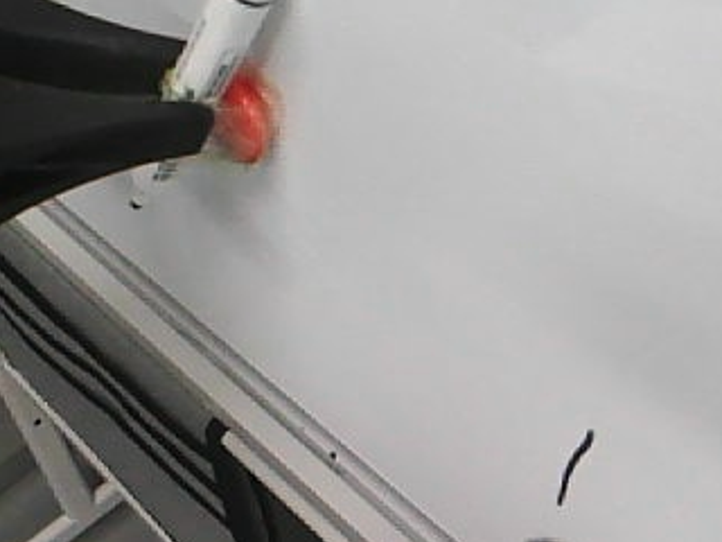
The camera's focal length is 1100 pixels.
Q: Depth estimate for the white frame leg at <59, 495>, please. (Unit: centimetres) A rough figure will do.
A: 129
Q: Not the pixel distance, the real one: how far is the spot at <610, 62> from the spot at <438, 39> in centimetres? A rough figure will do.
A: 5
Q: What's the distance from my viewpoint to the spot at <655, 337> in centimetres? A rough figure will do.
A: 26
